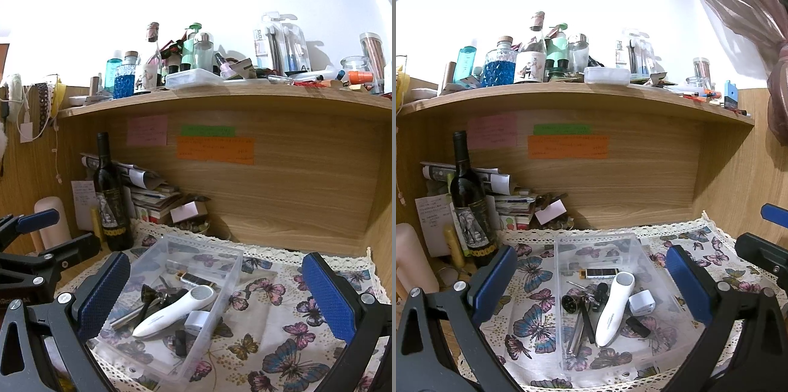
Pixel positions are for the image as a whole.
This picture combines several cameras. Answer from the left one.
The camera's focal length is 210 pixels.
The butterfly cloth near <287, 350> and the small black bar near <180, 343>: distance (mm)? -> About 153 millimeters, straight-line.
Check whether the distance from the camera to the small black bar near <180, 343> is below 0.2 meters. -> no
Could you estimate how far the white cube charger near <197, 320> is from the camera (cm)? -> Its depth is about 25.2 centimeters.
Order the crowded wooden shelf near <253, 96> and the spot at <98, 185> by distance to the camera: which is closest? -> The crowded wooden shelf near <253, 96>, I think.
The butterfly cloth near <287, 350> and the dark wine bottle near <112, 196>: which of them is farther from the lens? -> Probably the dark wine bottle.
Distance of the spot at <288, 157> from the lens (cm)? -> Maybe 43.0 centimeters.
